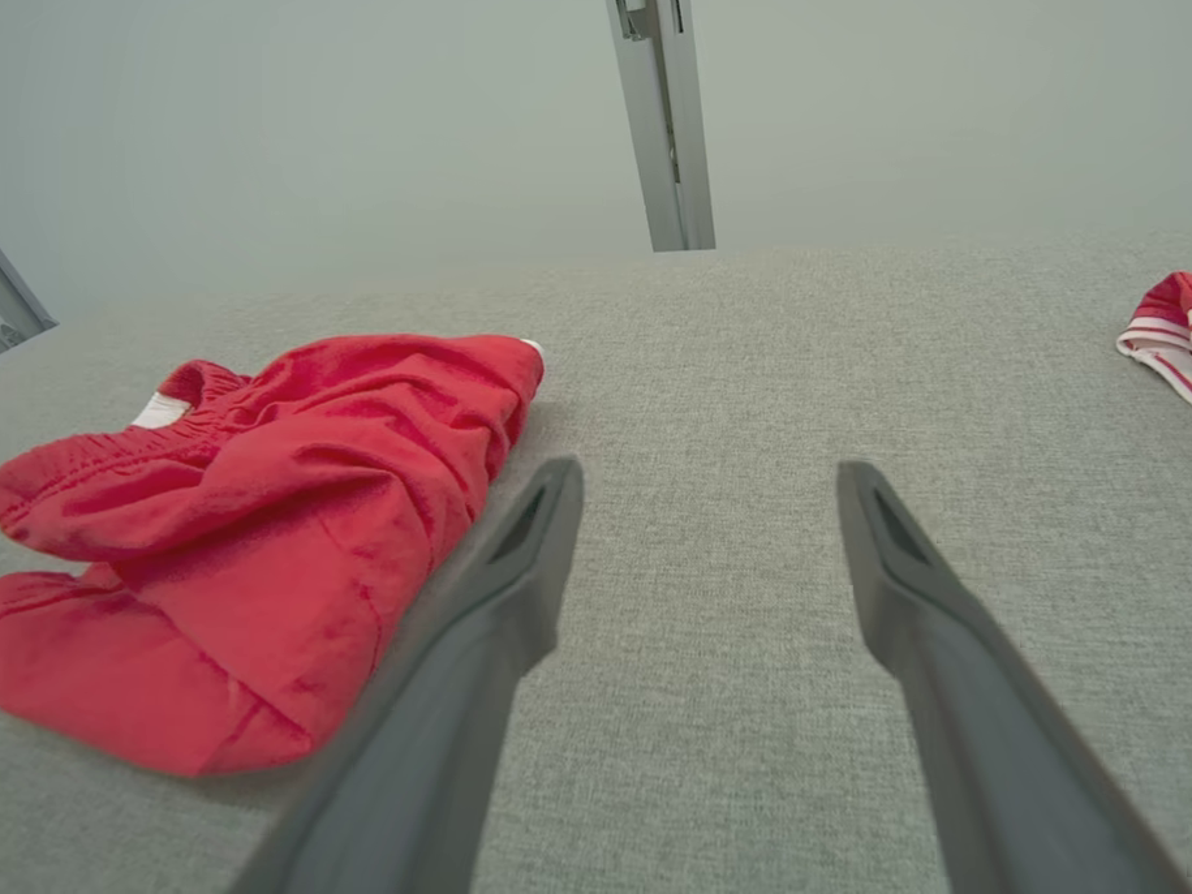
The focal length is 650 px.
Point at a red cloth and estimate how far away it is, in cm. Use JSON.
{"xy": [266, 518], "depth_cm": 19.4}
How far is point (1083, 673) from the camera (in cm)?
16.9
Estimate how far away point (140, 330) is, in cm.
46.8
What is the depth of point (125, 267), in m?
0.885
